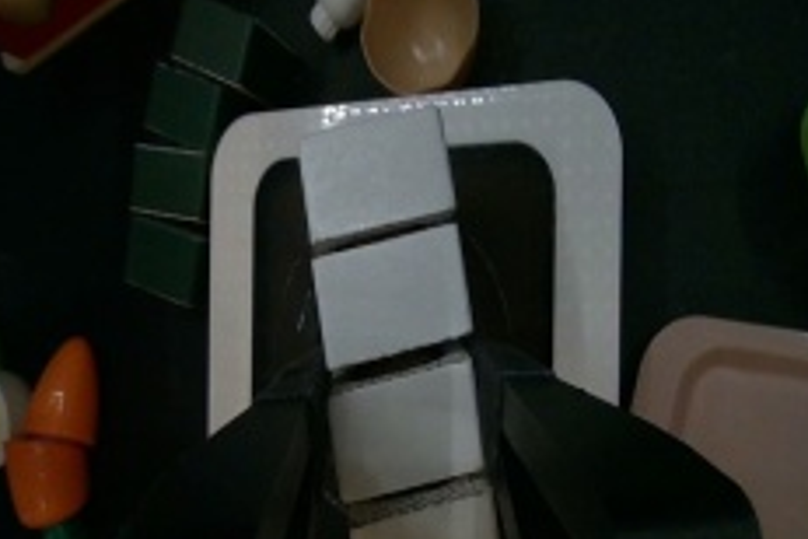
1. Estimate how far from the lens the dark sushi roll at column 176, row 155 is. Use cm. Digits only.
24.5
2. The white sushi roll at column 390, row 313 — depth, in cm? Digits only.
13.1
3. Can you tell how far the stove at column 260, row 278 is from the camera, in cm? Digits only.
23.1
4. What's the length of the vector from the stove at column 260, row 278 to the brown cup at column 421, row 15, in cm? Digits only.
10.4
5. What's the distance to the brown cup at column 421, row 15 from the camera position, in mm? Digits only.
219
